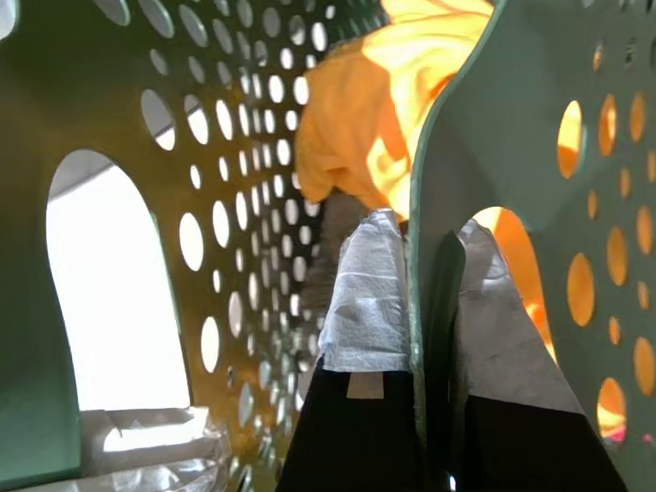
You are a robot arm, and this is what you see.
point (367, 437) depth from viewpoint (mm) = 78
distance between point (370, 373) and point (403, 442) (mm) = 15
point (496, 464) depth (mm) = 73
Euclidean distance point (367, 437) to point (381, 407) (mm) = 6
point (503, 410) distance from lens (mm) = 81
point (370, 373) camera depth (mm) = 90
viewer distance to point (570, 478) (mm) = 70
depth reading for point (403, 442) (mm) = 77
